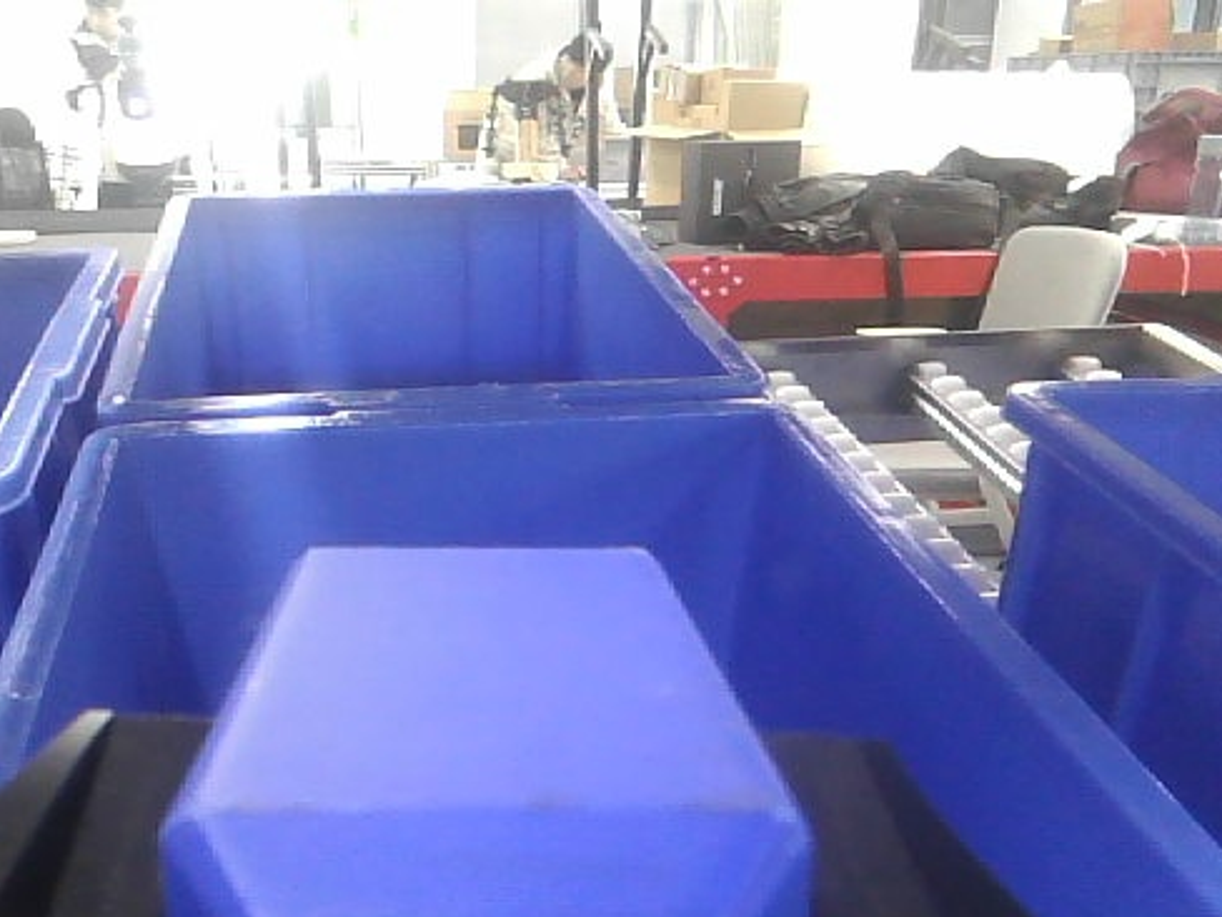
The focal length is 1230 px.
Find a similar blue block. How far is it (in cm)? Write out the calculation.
Location: (487, 850)
Edges: (166, 875), (807, 875)
Apparent size = 807 - 166 = 641 px
Actual size ≈ 4.1 cm
Distance = focal length × actual size / apparent size = 1230 × 4.1 / 641 = 7.9 cm
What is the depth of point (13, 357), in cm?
78.8
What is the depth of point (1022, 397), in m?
0.63
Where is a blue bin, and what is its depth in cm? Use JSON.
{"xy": [331, 301], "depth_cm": 102.7}
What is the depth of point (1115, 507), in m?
0.56
